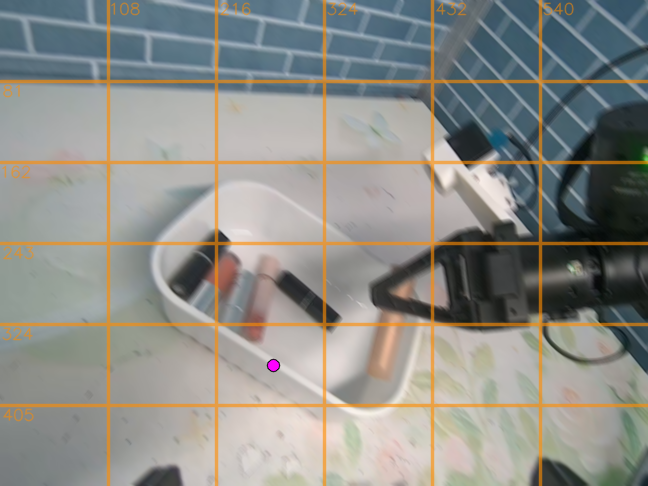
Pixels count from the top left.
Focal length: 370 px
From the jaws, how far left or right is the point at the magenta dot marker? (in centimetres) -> 6.5 cm to the left
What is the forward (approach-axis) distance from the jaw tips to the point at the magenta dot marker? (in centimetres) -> approximately 16.9 cm
